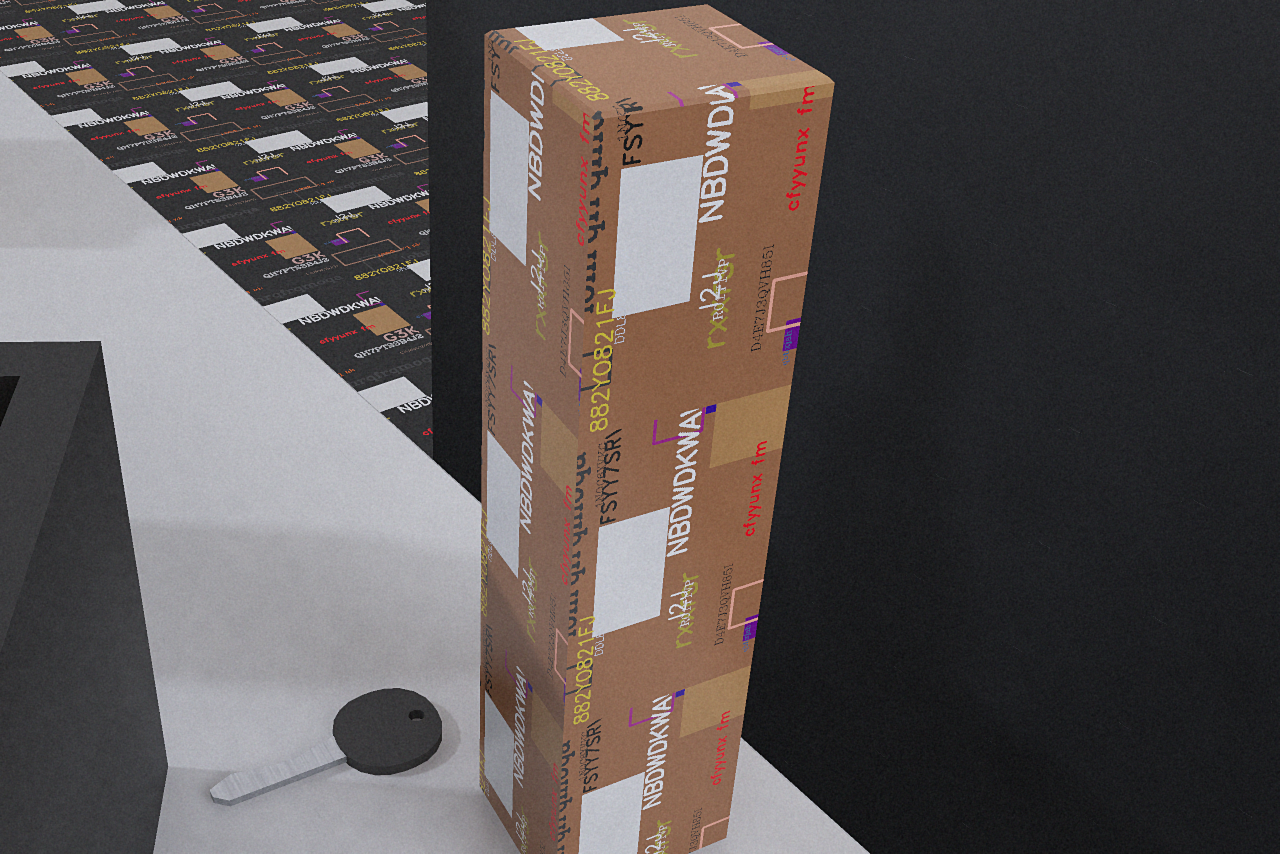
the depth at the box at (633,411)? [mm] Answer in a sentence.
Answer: The distance from the camera to the box at (633,411) is 267 mm.
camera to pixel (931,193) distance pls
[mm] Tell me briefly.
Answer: The scene depth at pixel (931,193) is 690 mm.
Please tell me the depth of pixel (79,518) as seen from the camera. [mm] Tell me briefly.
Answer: The distance between the lens and pixel (79,518) is 275 mm.
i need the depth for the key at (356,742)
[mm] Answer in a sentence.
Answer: The distance from the camera to the key at (356,742) is 369 mm.
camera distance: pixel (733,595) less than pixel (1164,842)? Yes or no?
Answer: yes
